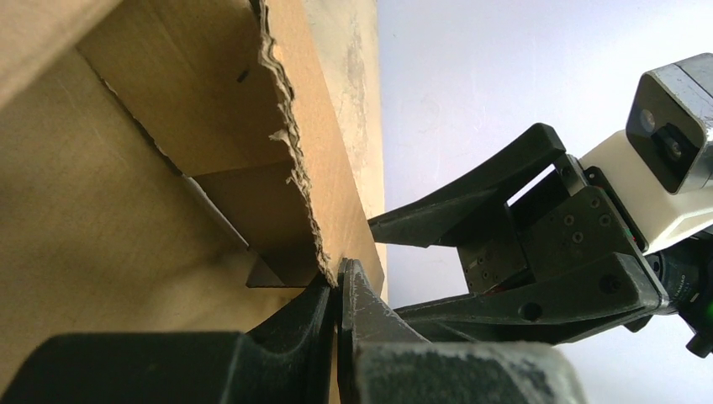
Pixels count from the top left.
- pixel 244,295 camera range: 17.9 centimetres.
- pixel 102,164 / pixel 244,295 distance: 9.5 centimetres.
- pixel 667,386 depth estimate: 54.8 centimetres.
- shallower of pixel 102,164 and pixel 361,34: Pixel 102,164.
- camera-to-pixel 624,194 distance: 16.9 centimetres.
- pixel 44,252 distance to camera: 8.9 centimetres.
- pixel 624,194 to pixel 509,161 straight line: 5.5 centimetres.
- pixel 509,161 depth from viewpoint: 19.7 centimetres.
